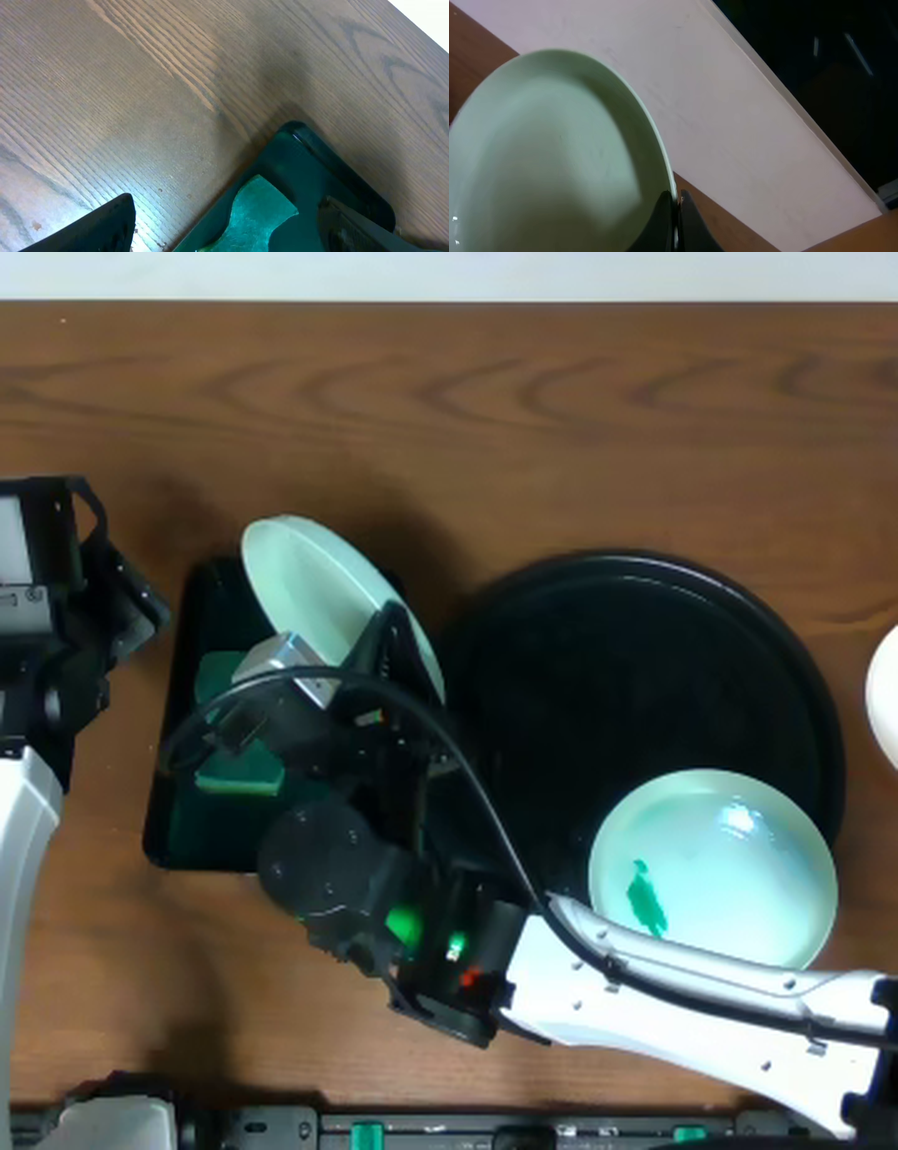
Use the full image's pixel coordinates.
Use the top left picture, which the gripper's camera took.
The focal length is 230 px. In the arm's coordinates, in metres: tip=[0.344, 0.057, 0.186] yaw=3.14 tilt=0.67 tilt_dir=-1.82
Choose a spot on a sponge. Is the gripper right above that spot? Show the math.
Sponge: at (252, 217)
Where the gripper would land: (196, 181)
Offset right in the picture ≈ 0.065 m
Offset up in the picture ≈ -0.039 m
Picture right, in the arm's axes = (cos(yaw), sin(yaw)) = (cos(3.14), sin(3.14)) = (-1.000, 0.002)
Picture up, in the arm's axes = (-sin(yaw), cos(yaw)) = (-0.002, -1.000)
Move = offset right × picture right + offset up × picture up = 0.065 × (-1.000, 0.002) + (-0.039) × (-0.002, -1.000) = (-0.065, 0.039) m
Goal = tip + move = (0.344, 0.057) + (-0.065, 0.039) = (0.279, 0.096) m
Distance to move = √((-0.065)² + 0.039²) = 0.076 m
Lined up (within 0.02 m)? 0.076 ≥ 0.02, so no
